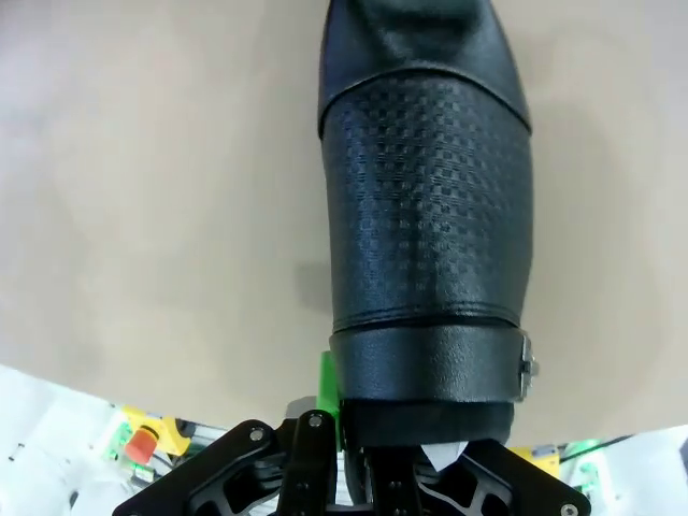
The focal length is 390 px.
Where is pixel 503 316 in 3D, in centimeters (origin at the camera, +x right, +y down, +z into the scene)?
(4.3, 1.4, 10.0)

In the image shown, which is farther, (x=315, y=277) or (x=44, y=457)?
(x=44, y=457)

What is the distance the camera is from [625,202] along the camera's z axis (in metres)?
0.159

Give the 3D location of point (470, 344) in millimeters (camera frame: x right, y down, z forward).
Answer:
(32, 20, 94)

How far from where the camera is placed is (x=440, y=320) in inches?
3.76

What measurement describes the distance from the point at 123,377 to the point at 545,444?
0.334 m

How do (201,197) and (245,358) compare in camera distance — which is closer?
(201,197)

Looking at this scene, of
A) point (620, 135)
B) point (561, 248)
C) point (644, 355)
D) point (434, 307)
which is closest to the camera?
point (434, 307)

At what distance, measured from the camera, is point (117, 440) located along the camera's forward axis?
47.1 cm

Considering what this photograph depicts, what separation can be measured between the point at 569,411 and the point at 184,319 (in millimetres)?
265

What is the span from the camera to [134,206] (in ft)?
0.657

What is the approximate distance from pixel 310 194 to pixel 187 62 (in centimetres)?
9.0

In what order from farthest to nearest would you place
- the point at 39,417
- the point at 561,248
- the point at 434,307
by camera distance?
the point at 39,417
the point at 561,248
the point at 434,307

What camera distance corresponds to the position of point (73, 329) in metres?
0.260

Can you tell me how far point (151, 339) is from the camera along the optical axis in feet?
0.807

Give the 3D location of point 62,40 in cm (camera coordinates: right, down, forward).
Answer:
(-16.6, -13.3, 15.7)

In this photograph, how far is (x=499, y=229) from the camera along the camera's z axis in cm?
10.0

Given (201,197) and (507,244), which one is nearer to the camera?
(507,244)

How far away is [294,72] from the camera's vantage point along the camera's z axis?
158mm

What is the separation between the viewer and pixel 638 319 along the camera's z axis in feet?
0.613

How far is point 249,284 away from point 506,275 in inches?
5.82

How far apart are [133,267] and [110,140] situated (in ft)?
0.262

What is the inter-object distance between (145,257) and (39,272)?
12.1 centimetres
